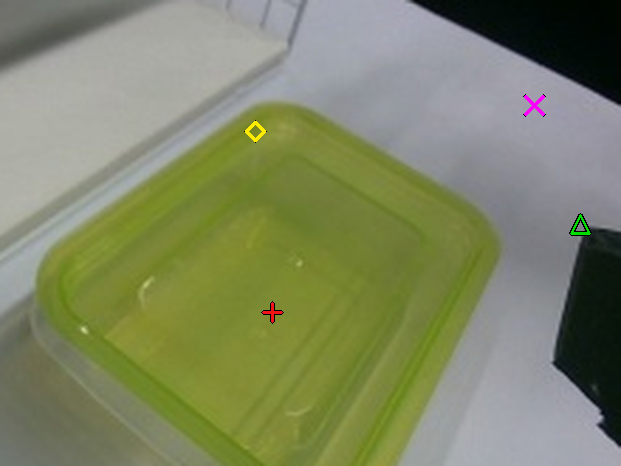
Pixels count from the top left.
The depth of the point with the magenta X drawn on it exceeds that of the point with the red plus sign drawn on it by 198 millimetres.
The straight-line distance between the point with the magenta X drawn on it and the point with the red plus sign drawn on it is 283 millimetres.
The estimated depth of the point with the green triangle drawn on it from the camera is 361 millimetres.
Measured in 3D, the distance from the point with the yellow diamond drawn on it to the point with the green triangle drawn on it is 203 millimetres.
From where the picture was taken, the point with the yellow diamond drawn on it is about 251 millimetres away.
